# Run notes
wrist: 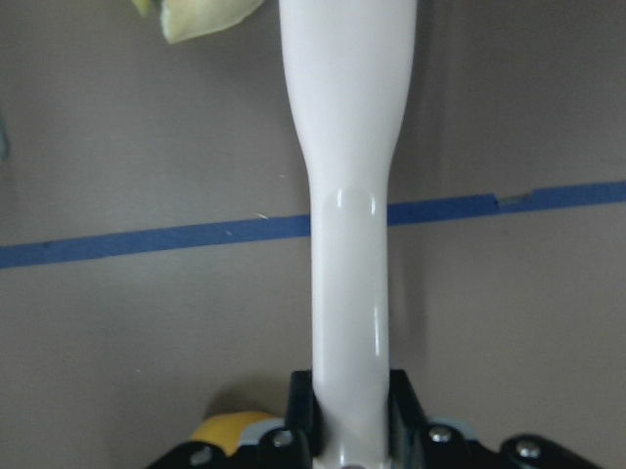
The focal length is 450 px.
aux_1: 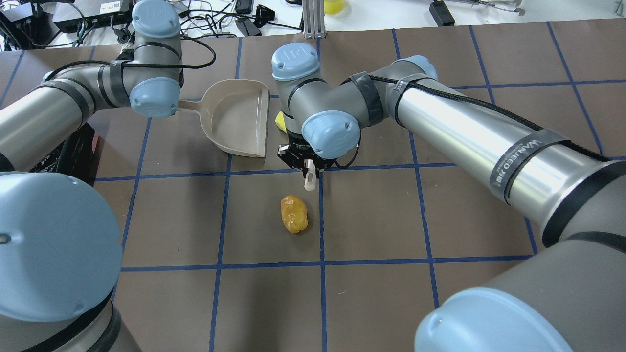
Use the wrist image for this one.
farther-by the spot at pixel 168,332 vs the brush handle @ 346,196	7 centimeters.
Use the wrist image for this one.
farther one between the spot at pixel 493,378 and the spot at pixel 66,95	The spot at pixel 493,378.
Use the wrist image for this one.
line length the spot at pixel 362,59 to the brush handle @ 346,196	4 centimeters.
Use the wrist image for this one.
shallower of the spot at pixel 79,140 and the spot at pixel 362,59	The spot at pixel 362,59.
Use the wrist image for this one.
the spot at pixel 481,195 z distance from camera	20 centimeters.
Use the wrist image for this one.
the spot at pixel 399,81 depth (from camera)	14 centimeters.
